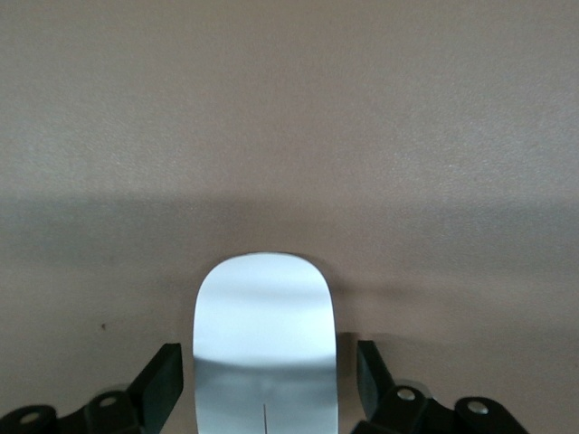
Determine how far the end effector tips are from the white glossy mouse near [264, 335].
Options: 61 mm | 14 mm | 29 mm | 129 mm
29 mm
